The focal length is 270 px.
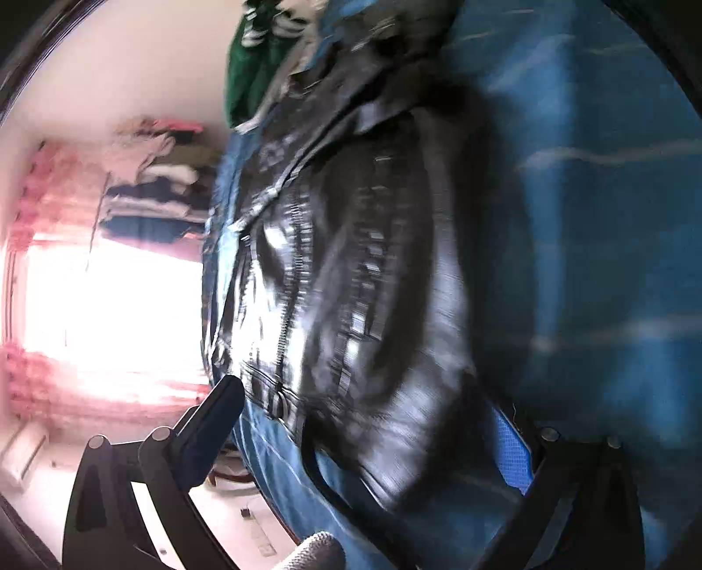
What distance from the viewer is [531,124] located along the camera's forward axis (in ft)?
0.273

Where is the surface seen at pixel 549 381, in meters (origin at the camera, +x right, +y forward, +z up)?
(0.076, 0.080, -0.033)

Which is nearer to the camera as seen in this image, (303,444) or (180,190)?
(303,444)

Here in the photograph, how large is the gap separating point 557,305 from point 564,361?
2.2 centimetres

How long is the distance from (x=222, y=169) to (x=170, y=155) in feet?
3.033

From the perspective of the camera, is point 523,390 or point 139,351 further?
point 139,351

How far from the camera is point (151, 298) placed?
155.6cm

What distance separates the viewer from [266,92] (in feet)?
1.430

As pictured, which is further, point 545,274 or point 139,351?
point 139,351

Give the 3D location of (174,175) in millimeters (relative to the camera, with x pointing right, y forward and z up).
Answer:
(-1102, 1262, 745)

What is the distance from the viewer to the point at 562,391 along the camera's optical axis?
76mm

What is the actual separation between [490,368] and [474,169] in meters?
0.092

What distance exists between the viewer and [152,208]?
126.3cm

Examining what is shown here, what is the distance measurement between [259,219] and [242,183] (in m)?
0.165

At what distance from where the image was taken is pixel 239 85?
37.8 centimetres

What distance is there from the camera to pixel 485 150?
0.344 ft

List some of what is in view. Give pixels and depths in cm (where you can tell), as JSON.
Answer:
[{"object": "green garment", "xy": [259, 66]}, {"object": "black leather jacket", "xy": [351, 272]}, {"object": "blue striped bedsheet", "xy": [606, 246]}, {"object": "rack", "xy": [154, 189], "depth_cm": 124.9}]

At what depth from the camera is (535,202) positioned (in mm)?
87
